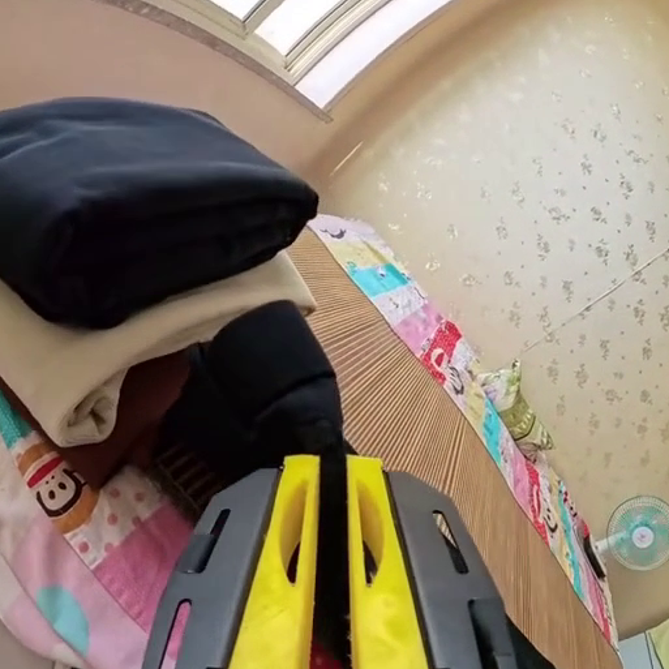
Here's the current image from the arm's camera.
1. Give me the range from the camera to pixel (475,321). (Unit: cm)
187.1 centimetres
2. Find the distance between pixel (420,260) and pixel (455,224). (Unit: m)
0.259 metres
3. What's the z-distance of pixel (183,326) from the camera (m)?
0.323 metres
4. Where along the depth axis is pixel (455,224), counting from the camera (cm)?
186.0 centimetres
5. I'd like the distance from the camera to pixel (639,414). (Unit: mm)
1582 millimetres
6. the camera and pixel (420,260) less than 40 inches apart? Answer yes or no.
No
